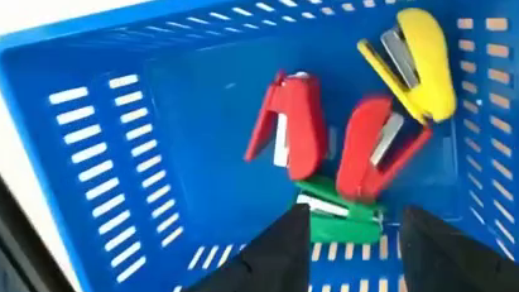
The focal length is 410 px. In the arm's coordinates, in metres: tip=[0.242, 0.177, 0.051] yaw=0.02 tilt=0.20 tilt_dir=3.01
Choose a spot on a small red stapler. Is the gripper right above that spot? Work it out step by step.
Small red stapler: pixel (365, 177)
Spot straight below the gripper: (373, 161)
Error right in the picture ≈ -0.003 m
Error up in the picture ≈ -0.007 m
Picture right, in the arm's axes = (cos(yaw), sin(yaw)) = (cos(0.02), sin(0.02)) = (1.000, 0.020)
Picture up, in the arm's axes = (-sin(yaw), cos(yaw)) = (-0.020, 1.000)
Move = error right * picture right + error up * picture up = -0.003 * (1.000, 0.020) + (-0.007) * (-0.020, 1.000) = (-0.003, -0.007) m
New position = tip + move = (0.242, 0.177) + (-0.003, -0.007) = (0.239, 0.170) m
Distance to move = sqrt((-0.003)^2 + (-0.007)^2) = 0.008 m
Lined up (within 0.02 m)? 0.008 < 0.02, so yes
